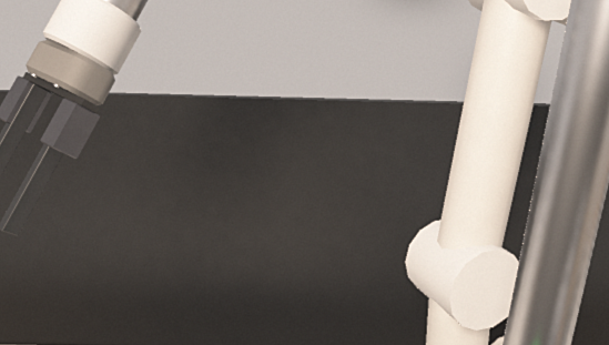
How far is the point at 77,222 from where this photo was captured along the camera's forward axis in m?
1.074

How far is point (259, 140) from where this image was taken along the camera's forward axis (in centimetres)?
101.6

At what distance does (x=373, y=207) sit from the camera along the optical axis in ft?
3.379

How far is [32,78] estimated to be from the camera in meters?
0.605

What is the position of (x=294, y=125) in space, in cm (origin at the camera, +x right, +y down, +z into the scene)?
(-1.4, -6.7, 100.6)

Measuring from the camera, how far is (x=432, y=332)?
31.58 inches

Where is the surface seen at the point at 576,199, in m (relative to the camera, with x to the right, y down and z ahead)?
(0.191, 0.018, 0.473)

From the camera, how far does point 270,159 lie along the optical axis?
1.022 m

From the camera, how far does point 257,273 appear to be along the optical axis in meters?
1.074

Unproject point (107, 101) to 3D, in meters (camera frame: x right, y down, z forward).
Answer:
(-0.282, -0.101, 1.018)

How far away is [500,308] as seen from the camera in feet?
2.499

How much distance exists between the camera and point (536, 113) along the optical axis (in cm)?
97.2
